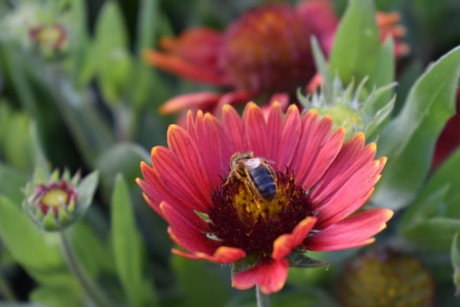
Query: Which one is closer up, the pink petal @ x=350, y=231 or the green flower bud @ x=352, y=106?
Result: The pink petal
Query: I need to know if the orange petal @ x=216, y=256 is closer than 7 inches to the camera. True or false?
Result: False
Query: For this image, determine the depth of the flower disc florets @ x=256, y=214. No need to be exact.
Result: 11 inches
